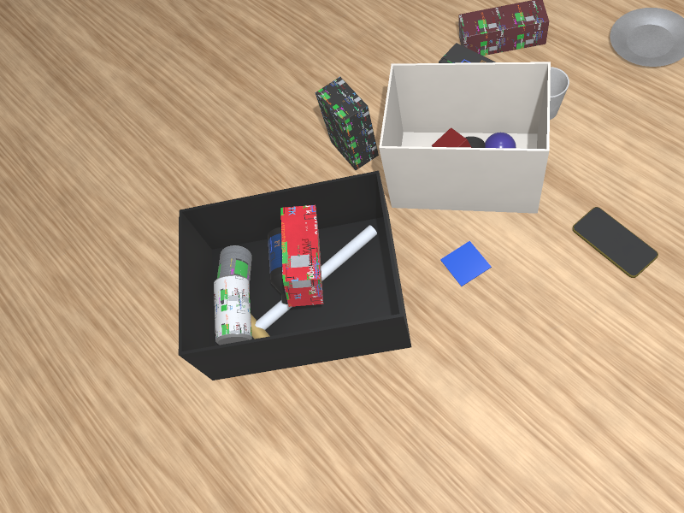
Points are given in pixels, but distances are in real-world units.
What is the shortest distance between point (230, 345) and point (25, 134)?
958 millimetres

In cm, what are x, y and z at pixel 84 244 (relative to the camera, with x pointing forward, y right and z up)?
(147.9, -59.4, 2.9)

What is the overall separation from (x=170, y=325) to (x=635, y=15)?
1.249m

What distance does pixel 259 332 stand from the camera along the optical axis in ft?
4.174

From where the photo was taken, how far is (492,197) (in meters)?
1.278

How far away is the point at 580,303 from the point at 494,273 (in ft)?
0.553

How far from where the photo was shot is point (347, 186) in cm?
124.7

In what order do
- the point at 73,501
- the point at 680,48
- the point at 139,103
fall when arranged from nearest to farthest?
the point at 73,501
the point at 680,48
the point at 139,103

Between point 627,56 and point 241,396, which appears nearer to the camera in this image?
point 241,396

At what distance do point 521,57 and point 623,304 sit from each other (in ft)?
2.080

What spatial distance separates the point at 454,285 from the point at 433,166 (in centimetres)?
24.2

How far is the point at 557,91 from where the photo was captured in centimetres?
138.4

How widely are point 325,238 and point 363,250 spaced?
0.090m

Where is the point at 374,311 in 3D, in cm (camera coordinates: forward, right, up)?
(127.6, 6.4, -11.0)

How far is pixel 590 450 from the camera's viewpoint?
1.099 meters

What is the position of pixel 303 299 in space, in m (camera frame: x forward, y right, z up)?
(1.188, -0.070, -0.080)

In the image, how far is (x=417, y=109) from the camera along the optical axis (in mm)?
1372

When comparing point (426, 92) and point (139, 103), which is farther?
point (139, 103)

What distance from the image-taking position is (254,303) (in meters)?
1.331

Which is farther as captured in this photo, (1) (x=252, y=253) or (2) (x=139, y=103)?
(2) (x=139, y=103)

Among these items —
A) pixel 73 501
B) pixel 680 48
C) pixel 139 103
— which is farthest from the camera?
pixel 139 103

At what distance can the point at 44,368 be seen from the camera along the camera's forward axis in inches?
53.38

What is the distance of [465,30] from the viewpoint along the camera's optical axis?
1.461 m
